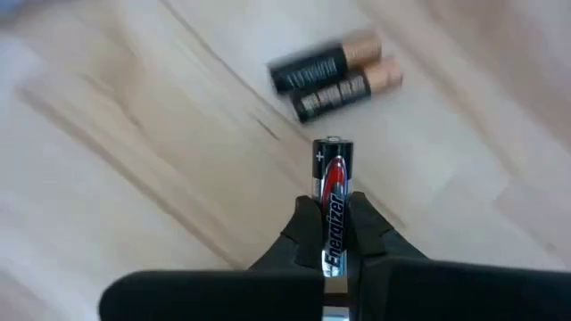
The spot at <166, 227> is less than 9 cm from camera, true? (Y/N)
N
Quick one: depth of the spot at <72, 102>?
13.2 cm
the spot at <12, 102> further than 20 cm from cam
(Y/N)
N
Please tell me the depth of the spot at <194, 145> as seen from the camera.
13.4 cm
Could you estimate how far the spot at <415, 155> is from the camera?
13.5 cm
